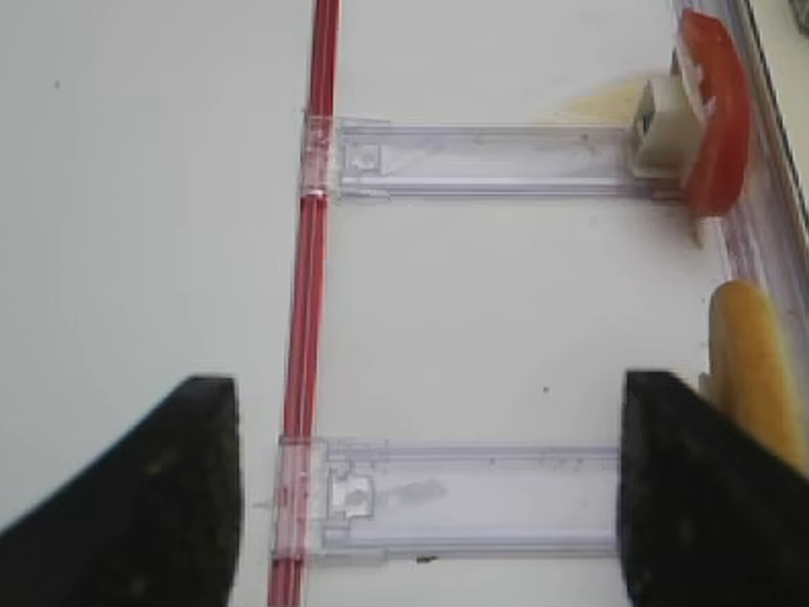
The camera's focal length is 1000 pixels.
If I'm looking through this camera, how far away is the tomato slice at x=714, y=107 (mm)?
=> 346
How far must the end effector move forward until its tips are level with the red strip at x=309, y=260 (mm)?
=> 239
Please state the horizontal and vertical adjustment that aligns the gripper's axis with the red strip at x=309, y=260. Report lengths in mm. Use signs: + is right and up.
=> [-42, -82]
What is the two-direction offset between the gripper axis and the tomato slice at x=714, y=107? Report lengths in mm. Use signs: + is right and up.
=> [101, -22]
